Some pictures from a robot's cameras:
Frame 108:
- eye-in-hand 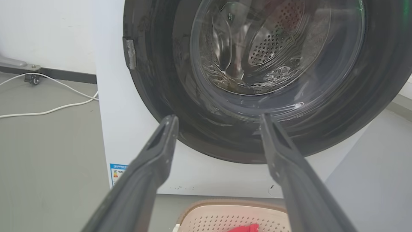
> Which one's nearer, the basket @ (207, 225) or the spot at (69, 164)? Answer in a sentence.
The nearer to the camera, of the basket @ (207, 225) and the spot at (69, 164), is the basket @ (207, 225).
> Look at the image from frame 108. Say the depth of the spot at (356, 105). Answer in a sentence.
The depth of the spot at (356, 105) is 39.9 cm.
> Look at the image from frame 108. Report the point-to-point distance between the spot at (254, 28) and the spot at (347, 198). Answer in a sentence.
A string stretched from the spot at (254, 28) to the spot at (347, 198) would measure 66.0 cm.
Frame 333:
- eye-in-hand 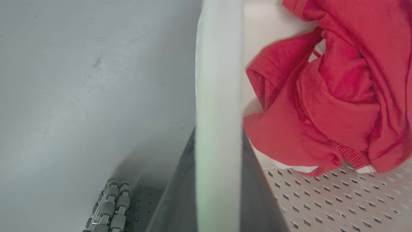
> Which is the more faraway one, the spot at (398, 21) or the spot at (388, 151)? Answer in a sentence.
Depth comparison of the spot at (398, 21) and the spot at (388, 151): the farther is the spot at (388, 151).
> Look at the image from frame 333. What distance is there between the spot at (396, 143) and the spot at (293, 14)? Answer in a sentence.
Measured point to point, the spot at (396, 143) and the spot at (293, 14) are 18.6 cm apart.
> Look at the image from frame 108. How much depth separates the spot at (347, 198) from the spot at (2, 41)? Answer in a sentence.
The depth offset of the spot at (2, 41) relative to the spot at (347, 198) is 32.7 cm.
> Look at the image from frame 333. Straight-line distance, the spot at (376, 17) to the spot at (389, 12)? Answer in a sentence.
Between the spot at (376, 17) and the spot at (389, 12), the distance is 1.3 cm.
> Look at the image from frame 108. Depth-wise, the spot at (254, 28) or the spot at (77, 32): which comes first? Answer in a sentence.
Between the spot at (77, 32) and the spot at (254, 28), the nearer to the camera turns out to be the spot at (254, 28).
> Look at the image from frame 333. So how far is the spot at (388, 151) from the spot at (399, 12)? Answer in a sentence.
The spot at (399, 12) lies at a distance from the spot at (388, 151) of about 14.5 cm.
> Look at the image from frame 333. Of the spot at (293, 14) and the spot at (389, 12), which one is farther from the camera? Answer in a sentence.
In terms of distance to the camera, between the spot at (389, 12) and the spot at (293, 14) the larger belongs to the spot at (293, 14).
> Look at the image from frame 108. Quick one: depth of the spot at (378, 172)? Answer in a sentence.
The depth of the spot at (378, 172) is 79.3 cm.
